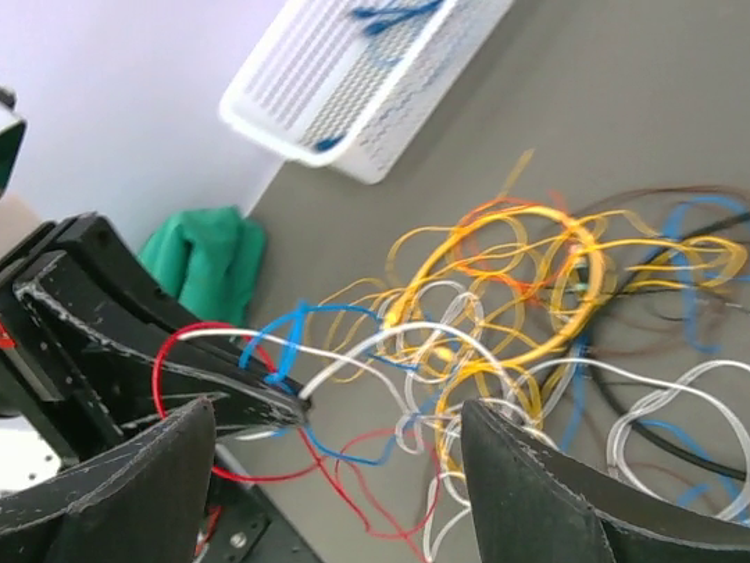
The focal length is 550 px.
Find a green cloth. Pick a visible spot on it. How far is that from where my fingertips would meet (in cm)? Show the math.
Where the fingertips would meet: at (337, 412), depth ≈ 14.9 cm
Green cloth: at (204, 253), depth ≈ 60.5 cm
Forward = object depth - fingertip depth = 60.5 - 14.9 = 45.6 cm
Right of the fingertips ≈ -15.9 cm
Down from the fingertips ≈ -11.4 cm
Total distance = √(forward² + right² + down²) = √(45.6² + (-15.9)² + (-11.4)²) = 49.6 cm
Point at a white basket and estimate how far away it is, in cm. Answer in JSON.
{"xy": [325, 93], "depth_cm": 74.0}
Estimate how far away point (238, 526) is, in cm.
56.1
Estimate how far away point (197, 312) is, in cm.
61.7
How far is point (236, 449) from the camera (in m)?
0.611
